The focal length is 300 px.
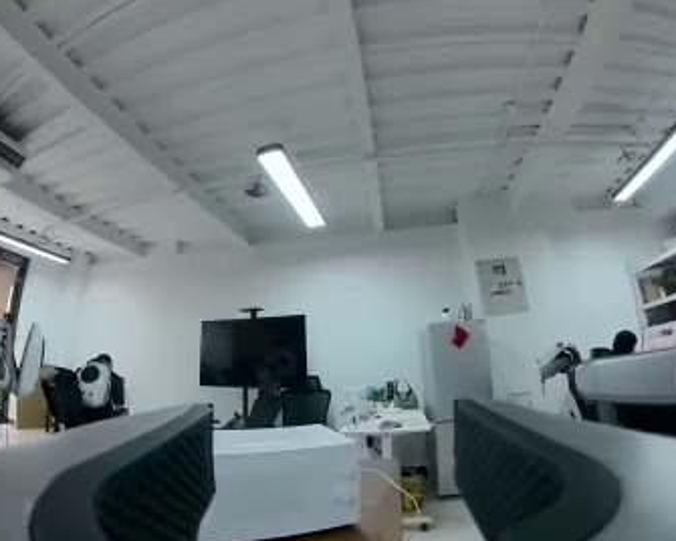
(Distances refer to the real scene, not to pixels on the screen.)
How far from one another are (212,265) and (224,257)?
0.625 ft

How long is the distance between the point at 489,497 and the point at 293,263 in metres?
3.63

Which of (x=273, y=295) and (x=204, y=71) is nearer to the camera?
(x=204, y=71)

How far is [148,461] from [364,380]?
3277mm

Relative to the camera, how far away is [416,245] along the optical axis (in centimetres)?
352.8

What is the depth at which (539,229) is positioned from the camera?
3.12m

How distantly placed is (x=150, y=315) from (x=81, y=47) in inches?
123.09

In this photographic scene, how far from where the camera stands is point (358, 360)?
319.8cm

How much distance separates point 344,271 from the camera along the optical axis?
354.6 cm

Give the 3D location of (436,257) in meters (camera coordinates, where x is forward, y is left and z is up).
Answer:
(3.443, -1.150, 0.149)

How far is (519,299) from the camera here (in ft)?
9.63

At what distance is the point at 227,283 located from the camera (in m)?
3.64

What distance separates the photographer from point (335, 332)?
10.921 feet

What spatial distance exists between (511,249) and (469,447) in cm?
357.2

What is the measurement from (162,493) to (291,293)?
11.500 feet

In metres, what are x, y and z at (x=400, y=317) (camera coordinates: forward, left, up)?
(3.285, -0.686, -0.522)

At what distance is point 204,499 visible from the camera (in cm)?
7.4

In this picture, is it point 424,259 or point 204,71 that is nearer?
point 204,71

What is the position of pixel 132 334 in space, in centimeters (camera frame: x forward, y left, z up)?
(348.2, 267.4, -85.2)

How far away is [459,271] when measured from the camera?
132.17 inches
